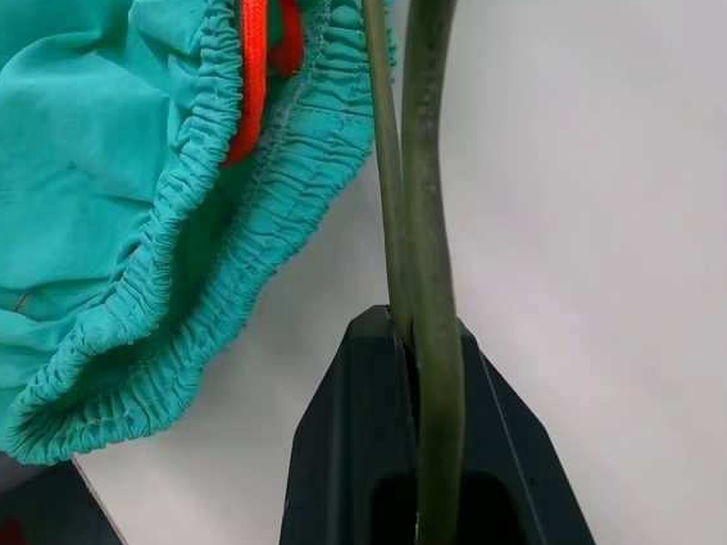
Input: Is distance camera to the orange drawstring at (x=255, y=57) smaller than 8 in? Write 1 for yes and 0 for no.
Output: 1
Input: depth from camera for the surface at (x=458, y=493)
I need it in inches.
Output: Approximately 2.4 in
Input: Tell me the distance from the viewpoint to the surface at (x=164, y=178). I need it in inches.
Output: Approximately 3.4 in
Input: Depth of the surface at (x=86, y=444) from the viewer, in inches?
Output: Approximately 4.1 in
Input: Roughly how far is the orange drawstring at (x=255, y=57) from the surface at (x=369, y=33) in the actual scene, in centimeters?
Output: Approximately 2.0 cm
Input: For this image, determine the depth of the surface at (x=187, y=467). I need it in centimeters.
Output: Approximately 12.1 cm
